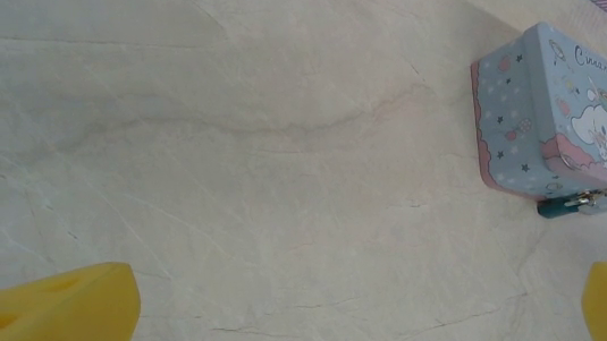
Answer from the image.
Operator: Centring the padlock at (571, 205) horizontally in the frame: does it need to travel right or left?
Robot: Left
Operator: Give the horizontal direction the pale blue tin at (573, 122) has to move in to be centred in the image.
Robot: Left
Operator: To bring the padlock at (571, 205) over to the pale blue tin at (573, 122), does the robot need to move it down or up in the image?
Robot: Up
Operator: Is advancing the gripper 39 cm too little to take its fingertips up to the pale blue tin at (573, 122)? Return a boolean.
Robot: False
